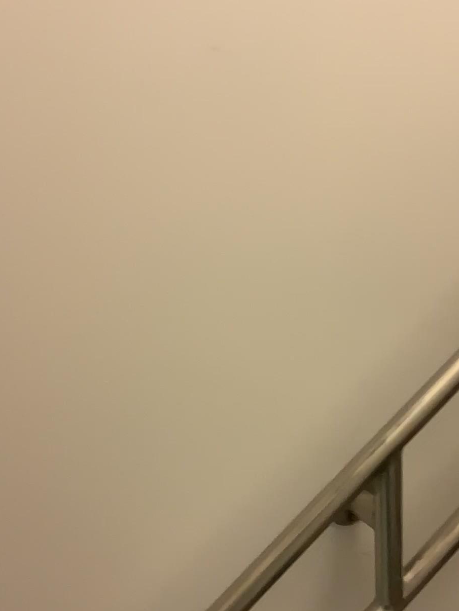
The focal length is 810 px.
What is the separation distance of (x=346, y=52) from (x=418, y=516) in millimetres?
601

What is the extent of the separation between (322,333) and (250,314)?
0.10 metres

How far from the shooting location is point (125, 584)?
35.6 inches

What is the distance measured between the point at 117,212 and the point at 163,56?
0.51 ft

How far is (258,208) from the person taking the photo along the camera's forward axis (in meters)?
0.88

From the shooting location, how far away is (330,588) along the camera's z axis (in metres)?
1.04

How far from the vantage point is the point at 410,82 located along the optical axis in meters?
0.93

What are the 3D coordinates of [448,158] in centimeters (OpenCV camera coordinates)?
(26, -18, 98)

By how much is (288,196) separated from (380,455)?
0.31 m

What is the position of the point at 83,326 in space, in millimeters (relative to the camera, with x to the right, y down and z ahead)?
(-146, 21, 823)

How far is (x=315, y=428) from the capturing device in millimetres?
975

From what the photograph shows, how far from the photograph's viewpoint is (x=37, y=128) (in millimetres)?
766

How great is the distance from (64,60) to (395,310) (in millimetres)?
478

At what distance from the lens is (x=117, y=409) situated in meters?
0.86

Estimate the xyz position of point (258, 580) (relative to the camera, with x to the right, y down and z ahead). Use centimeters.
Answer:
(3, 30, 87)

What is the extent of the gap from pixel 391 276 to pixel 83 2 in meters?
0.46

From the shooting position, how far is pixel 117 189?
0.81 meters

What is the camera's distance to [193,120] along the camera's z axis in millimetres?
828
